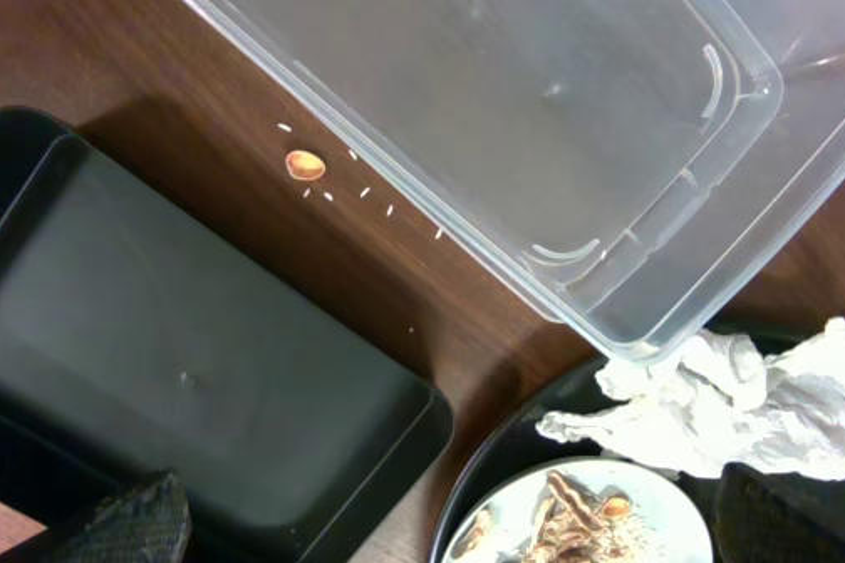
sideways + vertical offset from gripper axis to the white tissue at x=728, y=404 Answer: Right by 15.9 cm and down by 12.1 cm.
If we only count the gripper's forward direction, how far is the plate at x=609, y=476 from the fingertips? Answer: 19.5 cm.
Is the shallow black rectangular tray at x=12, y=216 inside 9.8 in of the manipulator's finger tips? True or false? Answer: False.
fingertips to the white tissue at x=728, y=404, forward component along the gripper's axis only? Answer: 18.8 cm.
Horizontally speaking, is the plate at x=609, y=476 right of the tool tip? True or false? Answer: True.
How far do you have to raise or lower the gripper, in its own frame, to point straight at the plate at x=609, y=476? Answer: Down by 18.4 cm.
